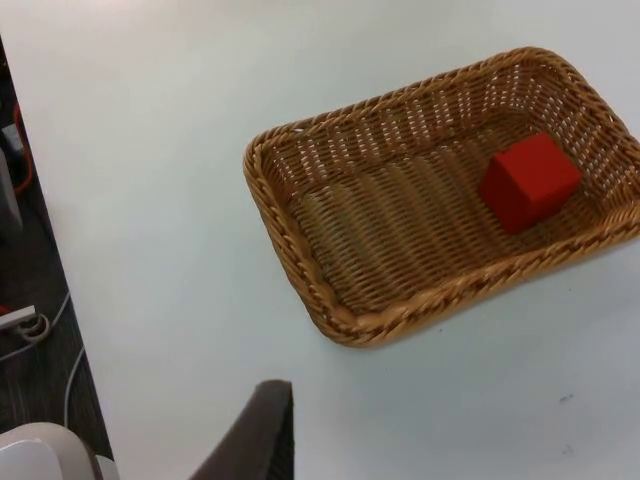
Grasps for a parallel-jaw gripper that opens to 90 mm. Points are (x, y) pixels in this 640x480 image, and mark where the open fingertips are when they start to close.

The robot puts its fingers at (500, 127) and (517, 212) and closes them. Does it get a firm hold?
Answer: No

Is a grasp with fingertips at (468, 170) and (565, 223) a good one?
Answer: Yes

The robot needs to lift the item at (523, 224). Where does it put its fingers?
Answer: [[479, 165], [574, 211]]

